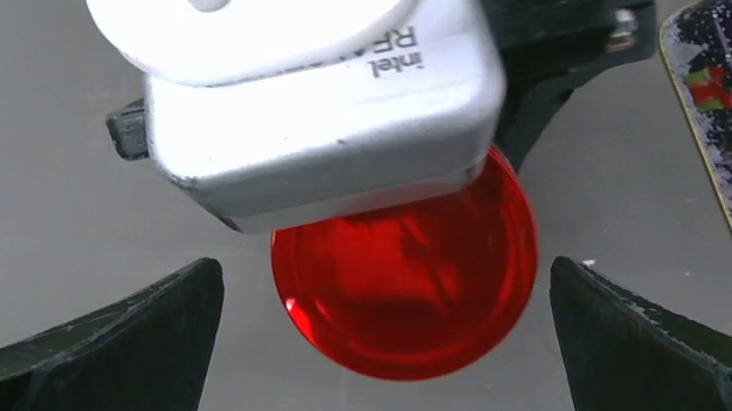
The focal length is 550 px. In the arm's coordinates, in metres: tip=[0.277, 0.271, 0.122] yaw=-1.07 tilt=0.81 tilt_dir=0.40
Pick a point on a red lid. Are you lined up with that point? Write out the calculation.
Red lid: at (407, 291)
Where the gripper would land if lowered vertically: (385, 275)
Gap right in the image ≈ 0.004 m
Gap up in the image ≈ -0.001 m
Image right, in the arm's axes = (cos(yaw), sin(yaw)) = (cos(-1.07), sin(-1.07)) = (0.480, -0.877)
Image up, in the arm's axes = (-sin(yaw), cos(yaw)) = (0.877, 0.480)
Move = gap right × image right + gap up × image up = 0.004 × (0.480, -0.877) + (-0.001) × (0.877, 0.480) = (0.001, -0.004) m
New position = tip + move = (0.277, 0.271) + (0.001, -0.004) = (0.278, 0.267) m
Distance to move = √(0.001² + (-0.004)²) = 0.004 m
Lined up (within 0.02 m)? 0.004 < 0.02, so yes
